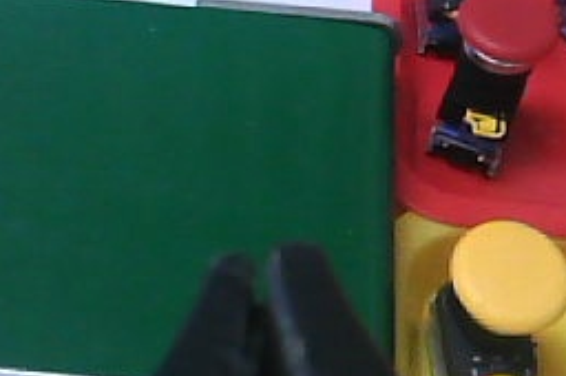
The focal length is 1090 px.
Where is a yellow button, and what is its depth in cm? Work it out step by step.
Position in the image: (511, 275)
Opposite edges: (467, 234), (553, 320)
Apparent size = sqrt((553 - 467)**2 + (320 - 234)**2) = 122 px
Real size ~ 3.6 cm
Distance = focal length * real size / apparent size = 1090 * 3.6 / 122 = 32.2 cm
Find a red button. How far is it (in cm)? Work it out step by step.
Position in the image: (507, 21)
Opposite edges: (459, 8), (554, 39)
Apparent size = sqrt((554 - 459)**2 + (39 - 8)**2) = 100 px
Real size ~ 3.6 cm
Distance = focal length * real size / apparent size = 1090 * 3.6 / 100 = 39.2 cm
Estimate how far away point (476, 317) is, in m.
0.34
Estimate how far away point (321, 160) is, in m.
0.38
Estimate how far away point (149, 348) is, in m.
0.33
